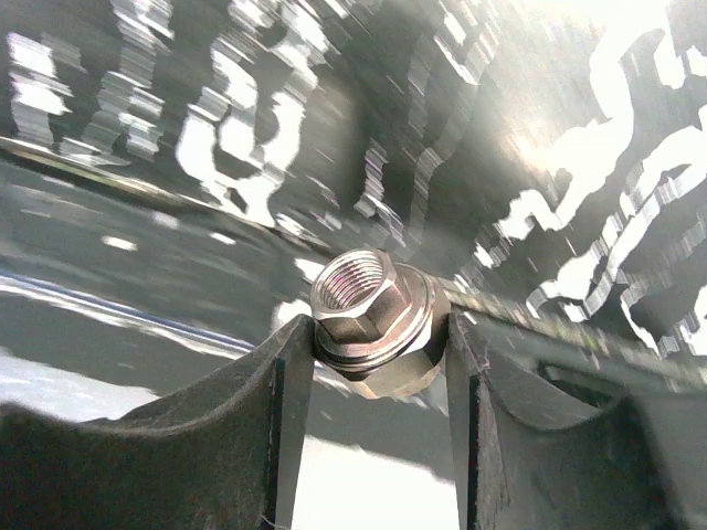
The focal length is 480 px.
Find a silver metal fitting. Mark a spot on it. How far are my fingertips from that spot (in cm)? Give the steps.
Where the fingertips would meet: at (379, 326), depth ≈ 14.9 cm
Silver metal fitting: at (379, 304), depth ≈ 12.6 cm
Forward = object depth - fingertip depth = 12.6 - 14.9 = -2.3 cm
Right of the fingertips ≈ 0.1 cm
Down from the fingertips ≈ -0.9 cm
Distance = √(forward² + right² + down²) = √((-2.3)² + 0.1² + (-0.9)²) = 2.5 cm
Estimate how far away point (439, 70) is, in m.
0.18
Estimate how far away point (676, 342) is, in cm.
24.4
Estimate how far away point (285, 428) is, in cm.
11.0
